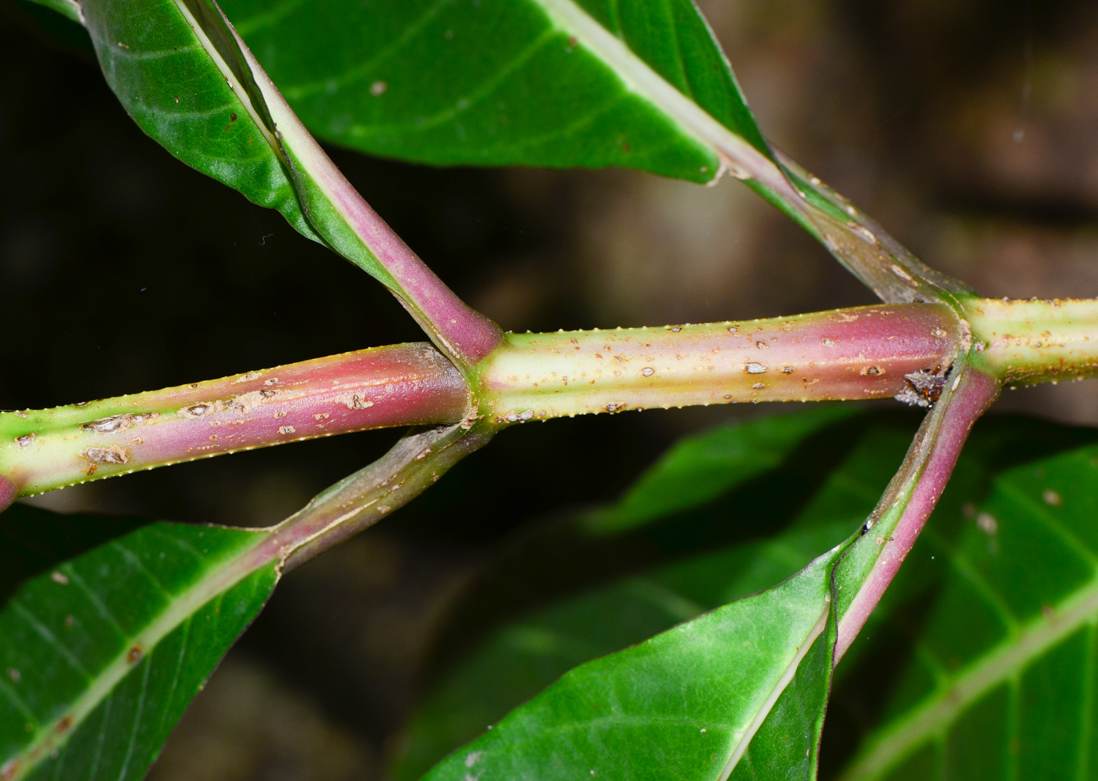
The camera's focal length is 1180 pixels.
[INFO] farther of the spot at pixel (458, 147) and the pink stem segment located at (721, 364): The spot at pixel (458, 147).
[INFO] the spot at pixel (43, 441) distance to camera: 7 centimetres.
[INFO] the spot at pixel (489, 376) observed depth: 7 centimetres.
[INFO] the spot at pixel (361, 382) distance from viewpoint: 7 centimetres.
